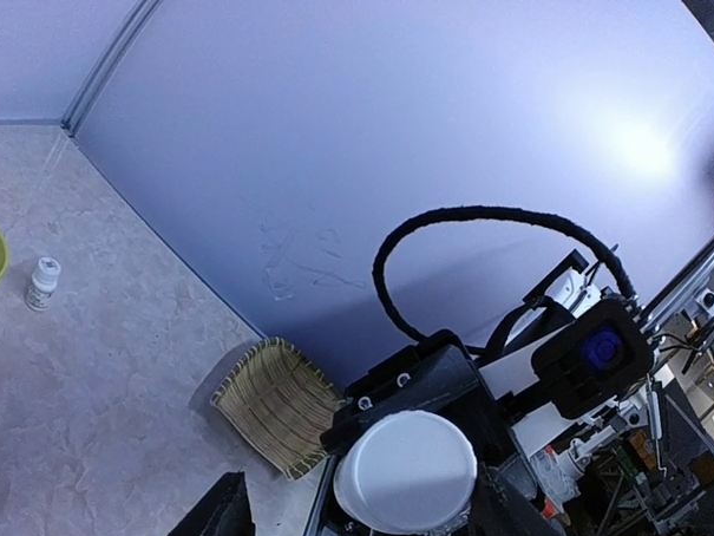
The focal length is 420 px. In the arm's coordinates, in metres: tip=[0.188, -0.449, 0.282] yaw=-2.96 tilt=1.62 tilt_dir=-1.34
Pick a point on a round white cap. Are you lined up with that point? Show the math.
Round white cap: pixel (406, 478)
Where the gripper would land if it went straight down: (359, 490)
Error right in the image ≈ 0.001 m
Error up in the image ≈ -0.003 m
Image right, in the arm's axes = (cos(yaw), sin(yaw)) = (cos(-2.96), sin(-2.96)) = (-0.984, -0.181)
Image up, in the arm's axes = (-sin(yaw), cos(yaw)) = (0.181, -0.984)
Move = error right × image right + error up × image up = 0.001 × (-0.984, -0.181) + (-0.003) × (0.181, -0.984) = (-0.002, 0.003) m
New position = tip + move = (0.188, -0.449) + (-0.002, 0.003) = (0.186, -0.446) m
Distance to move = √((-0.002)² + 0.003²) = 0.004 m
Lined up (within 0.02 m)? 0.004 < 0.02, so yes
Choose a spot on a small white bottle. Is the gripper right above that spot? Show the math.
Small white bottle: pixel (41, 286)
Where the gripper would land if it went straight down: (359, 490)
Error right in the image ≈ -0.198 m
Error up in the image ≈ 0.234 m
Image right, in the arm's axes = (cos(yaw), sin(yaw)) = (cos(-2.96), sin(-2.96)) = (-0.984, -0.181)
Image up, in the arm's axes = (-sin(yaw), cos(yaw)) = (0.181, -0.984)
Move = error right × image right + error up × image up = -0.198 × (-0.984, -0.181) + 0.234 × (0.181, -0.984) = (0.237, -0.194) m
New position = tip + move = (0.188, -0.449) + (0.237, -0.194) = (0.425, -0.643) m
Distance to move = √(0.237² + (-0.194)²) = 0.306 m
Lined up (within 0.02 m)? 0.306 ≥ 0.02, so no
